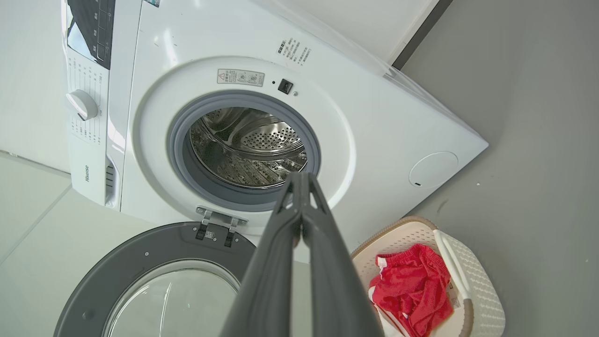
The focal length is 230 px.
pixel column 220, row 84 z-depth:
0.423m.
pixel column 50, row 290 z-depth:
0.874m.
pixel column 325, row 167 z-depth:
0.549m.
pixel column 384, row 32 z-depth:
0.871m.
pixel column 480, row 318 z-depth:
0.330m.
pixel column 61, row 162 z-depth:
1.236m.
